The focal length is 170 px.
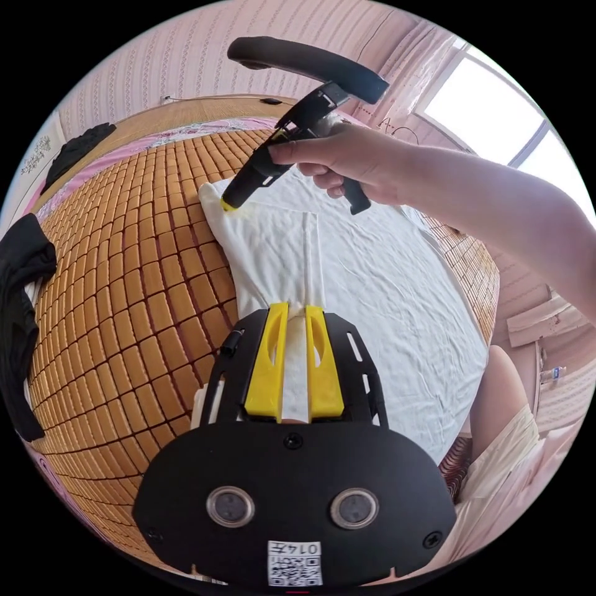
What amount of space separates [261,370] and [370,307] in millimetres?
175

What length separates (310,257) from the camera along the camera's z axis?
0.699 ft

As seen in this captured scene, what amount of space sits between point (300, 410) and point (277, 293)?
11.8 cm

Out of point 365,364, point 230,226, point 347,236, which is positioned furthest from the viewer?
point 347,236

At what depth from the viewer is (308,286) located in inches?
7.73

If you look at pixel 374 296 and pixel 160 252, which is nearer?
pixel 160 252

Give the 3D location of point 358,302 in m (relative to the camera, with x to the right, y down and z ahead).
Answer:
(0.072, -0.002, 0.209)

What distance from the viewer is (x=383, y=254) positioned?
0.859ft

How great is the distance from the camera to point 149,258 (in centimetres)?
15.2

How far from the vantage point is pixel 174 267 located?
15.9 centimetres

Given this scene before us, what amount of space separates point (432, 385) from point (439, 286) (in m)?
0.192

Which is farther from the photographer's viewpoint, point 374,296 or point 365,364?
point 374,296

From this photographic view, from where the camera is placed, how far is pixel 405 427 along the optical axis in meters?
0.163

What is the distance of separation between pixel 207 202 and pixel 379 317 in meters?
0.273

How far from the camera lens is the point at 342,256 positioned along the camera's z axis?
0.232 metres

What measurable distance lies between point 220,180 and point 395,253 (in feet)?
1.064

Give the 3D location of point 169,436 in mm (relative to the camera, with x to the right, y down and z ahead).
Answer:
(-118, 120, 102)

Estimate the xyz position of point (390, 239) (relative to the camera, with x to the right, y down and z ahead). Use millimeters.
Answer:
(165, -119, 284)

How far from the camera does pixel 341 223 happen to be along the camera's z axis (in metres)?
0.258

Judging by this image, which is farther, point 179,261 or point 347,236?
point 347,236

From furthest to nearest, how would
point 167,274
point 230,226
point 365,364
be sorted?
point 230,226
point 167,274
point 365,364

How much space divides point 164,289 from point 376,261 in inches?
11.13

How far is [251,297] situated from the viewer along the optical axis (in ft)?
0.565
